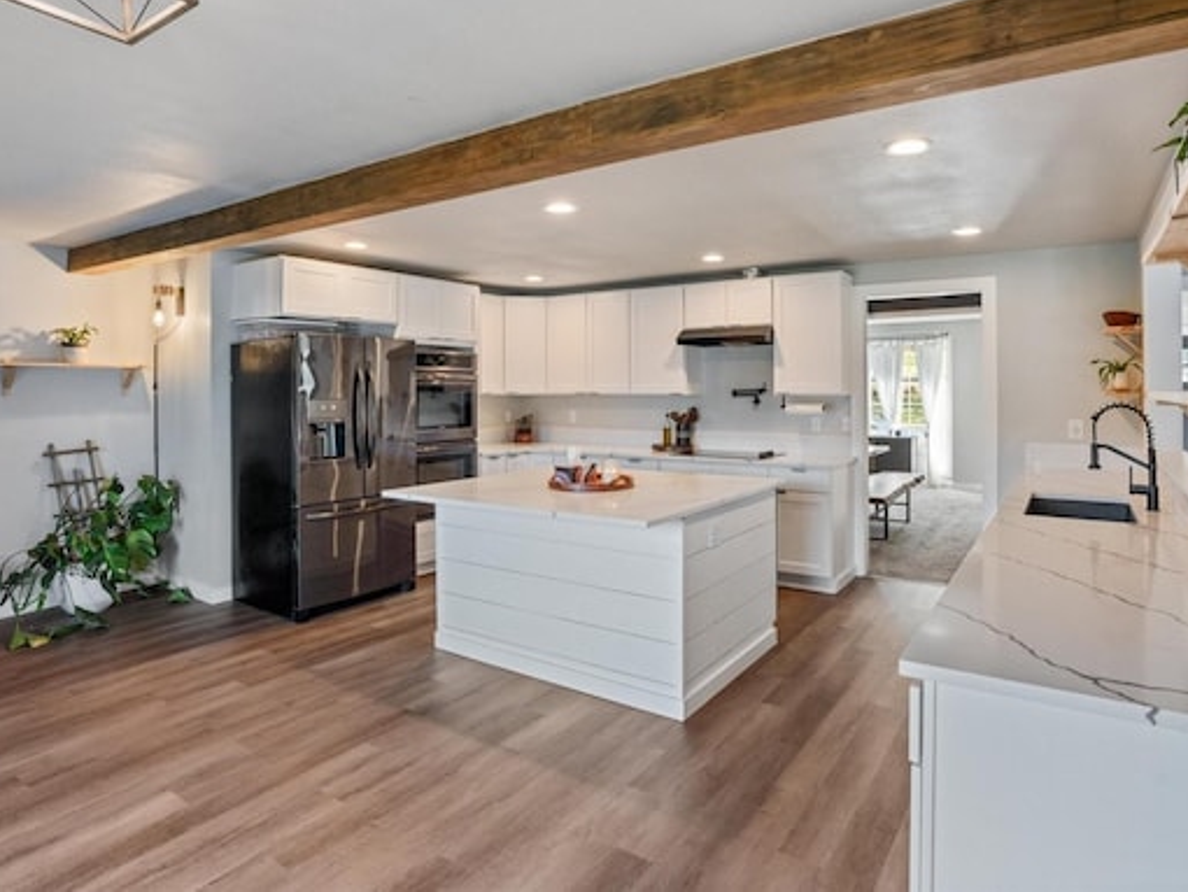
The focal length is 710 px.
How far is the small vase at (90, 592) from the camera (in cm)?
427.0
